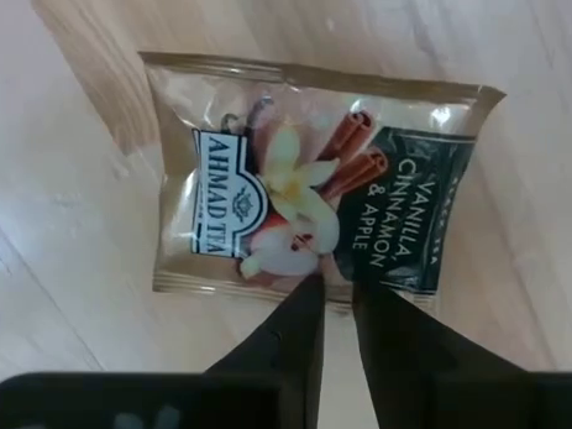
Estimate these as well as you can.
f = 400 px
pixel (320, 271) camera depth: 0.097 metres
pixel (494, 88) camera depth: 0.085 metres
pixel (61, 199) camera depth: 0.102 metres
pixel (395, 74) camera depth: 0.087 metres
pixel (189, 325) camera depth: 0.109 metres
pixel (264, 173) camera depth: 0.090 metres
